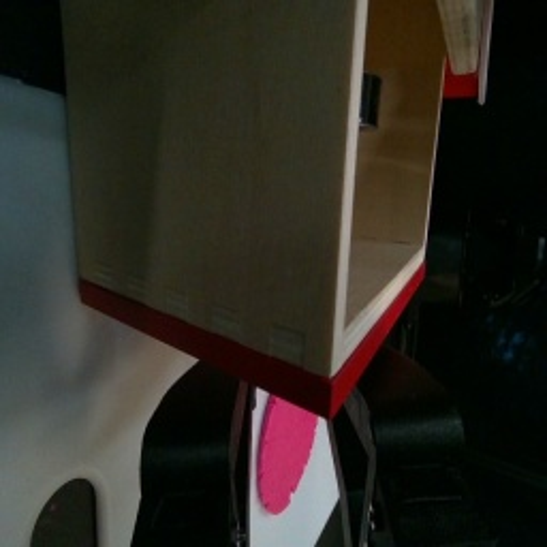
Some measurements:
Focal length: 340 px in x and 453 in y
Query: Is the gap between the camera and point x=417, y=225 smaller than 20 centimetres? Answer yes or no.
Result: Yes.
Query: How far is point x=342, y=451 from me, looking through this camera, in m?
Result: Looks like 0.108 metres.
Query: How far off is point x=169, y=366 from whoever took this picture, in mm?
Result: About 125 millimetres from the camera.
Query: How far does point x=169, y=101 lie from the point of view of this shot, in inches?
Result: About 2.6 inches.
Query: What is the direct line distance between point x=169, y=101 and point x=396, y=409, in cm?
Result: About 6.8 centimetres apart.
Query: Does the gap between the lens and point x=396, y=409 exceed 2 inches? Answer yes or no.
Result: Yes.
